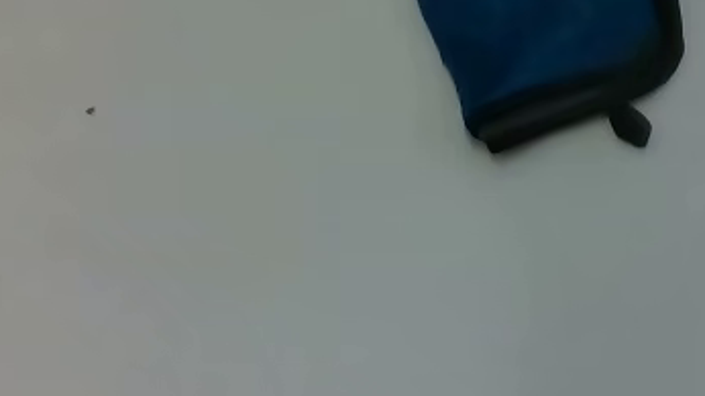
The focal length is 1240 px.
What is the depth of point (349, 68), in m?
0.587
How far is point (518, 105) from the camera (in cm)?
55.1
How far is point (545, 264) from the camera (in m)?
0.527
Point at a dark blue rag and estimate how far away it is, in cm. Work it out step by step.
Pixel: (555, 27)
Edge pixels: (453, 75), (680, 16)
Span in pixels = √((680 − 453)² + (75 − 16)²) = 235 px
Real span ≈ 11.1 cm
Depth = focal length × real span / span in pixels = 1240 × 11.1 / 235 = 58.6 cm
